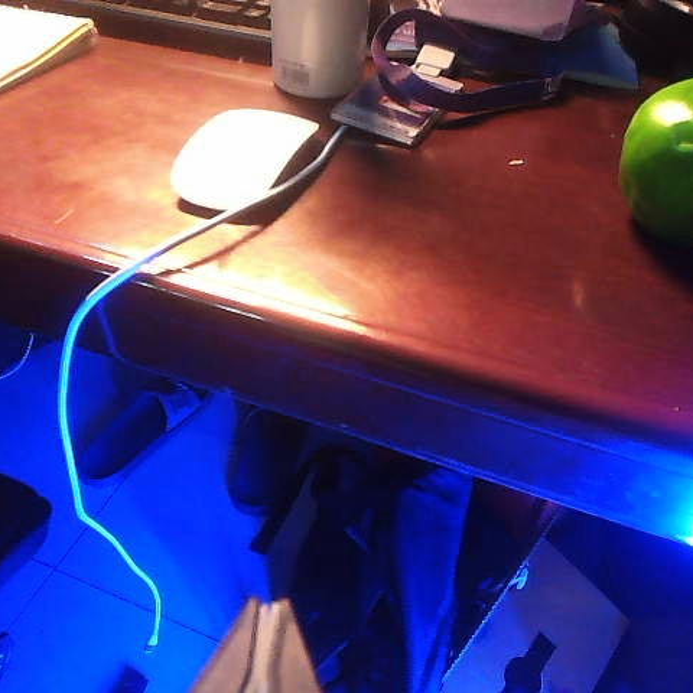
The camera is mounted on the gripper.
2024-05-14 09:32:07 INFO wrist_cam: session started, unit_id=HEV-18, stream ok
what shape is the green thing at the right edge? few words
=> Round, like a ball
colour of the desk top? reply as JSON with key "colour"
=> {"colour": "reddish brown"}
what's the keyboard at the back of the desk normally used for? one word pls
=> Typing
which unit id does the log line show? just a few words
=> Unit id HEV-18
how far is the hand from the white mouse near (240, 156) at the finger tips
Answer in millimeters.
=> 312 millimetres
